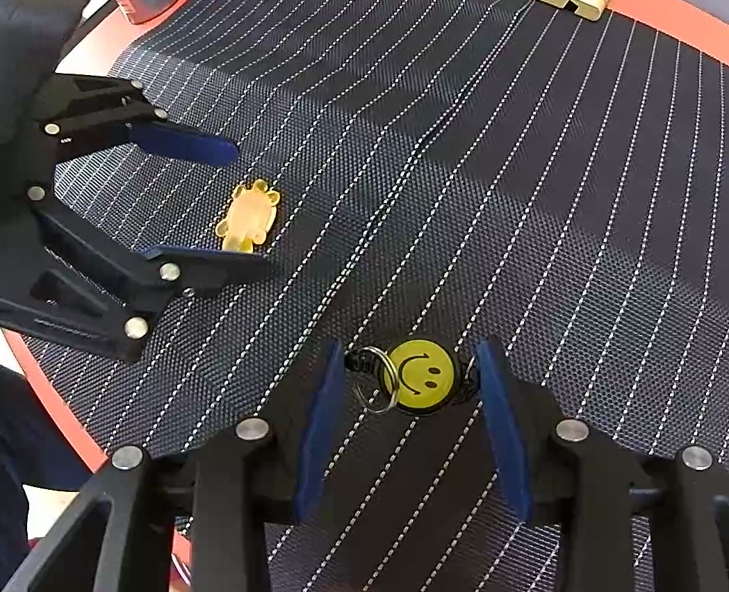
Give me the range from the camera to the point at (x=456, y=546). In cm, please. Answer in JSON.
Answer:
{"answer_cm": 15.2}
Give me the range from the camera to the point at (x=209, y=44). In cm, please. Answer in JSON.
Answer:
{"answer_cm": 27.8}
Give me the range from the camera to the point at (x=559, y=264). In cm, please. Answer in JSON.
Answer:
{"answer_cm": 18.1}
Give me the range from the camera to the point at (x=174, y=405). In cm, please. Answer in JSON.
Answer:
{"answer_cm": 18.8}
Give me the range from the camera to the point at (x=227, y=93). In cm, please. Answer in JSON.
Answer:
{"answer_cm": 24.9}
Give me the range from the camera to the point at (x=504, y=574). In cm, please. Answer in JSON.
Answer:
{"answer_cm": 14.4}
